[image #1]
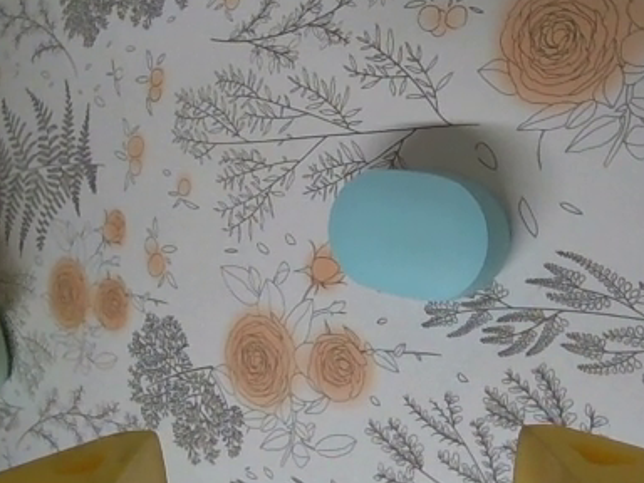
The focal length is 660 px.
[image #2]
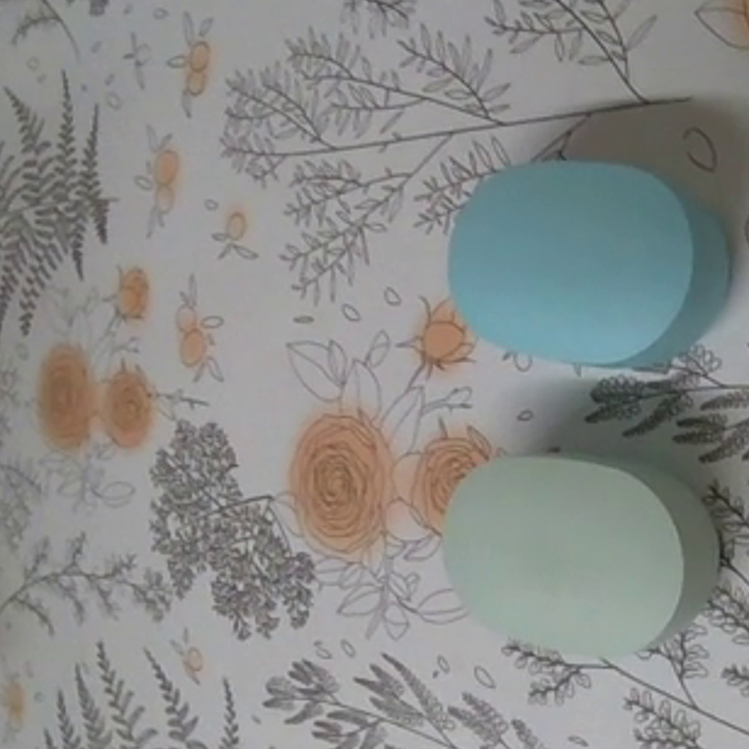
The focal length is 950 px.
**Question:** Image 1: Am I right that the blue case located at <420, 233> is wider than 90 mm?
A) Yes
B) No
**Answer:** B

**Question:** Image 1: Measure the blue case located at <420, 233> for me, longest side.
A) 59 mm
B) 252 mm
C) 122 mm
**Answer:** A

